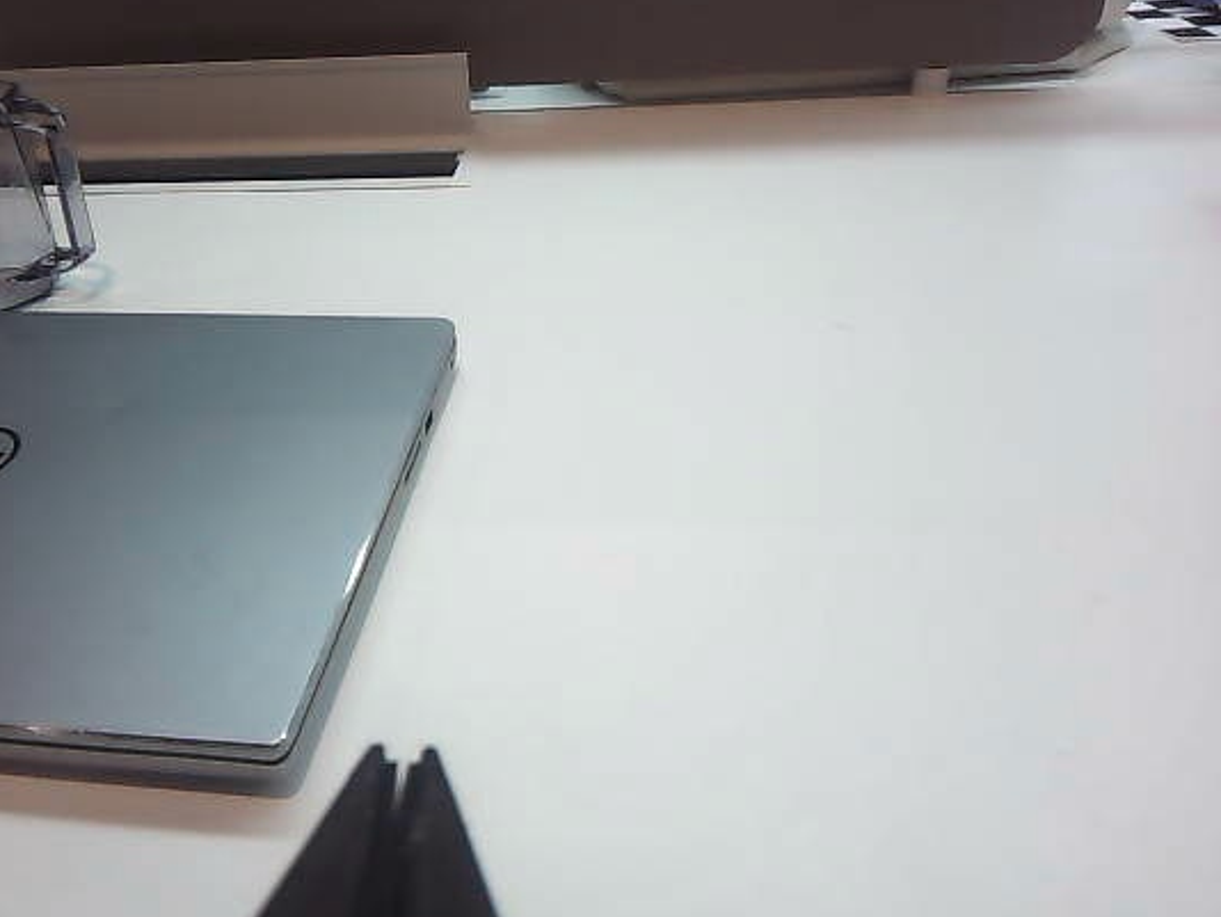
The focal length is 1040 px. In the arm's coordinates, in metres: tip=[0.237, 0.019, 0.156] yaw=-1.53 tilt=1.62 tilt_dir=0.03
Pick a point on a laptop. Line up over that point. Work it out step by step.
Laptop: pixel (69, 543)
Where the gripper would land: below the picture
Offset right in the picture ~ -0.141 m
Offset up in the picture ~ 0.203 m
Picture right, in the arm's axes = (cos(yaw), sin(yaw)) = (cos(-1.53), sin(-1.53)) = (0.041, -0.999)
Picture up, in the arm's axes = (-sin(yaw), cos(yaw)) = (0.999, 0.041)
Move = offset right * picture right + offset up * picture up = -0.141 * (0.041, -0.999) + 0.203 * (0.999, 0.041) = (0.197, 0.149) m
New position = tip + move = (0.237, 0.019) + (0.197, 0.149) = (0.434, 0.168) m
Distance to move = sqrt(0.197**2 + 0.149**2) = 0.247 m
Already lined up (within 0.02 m)? 0.247 >= 0.02, so no
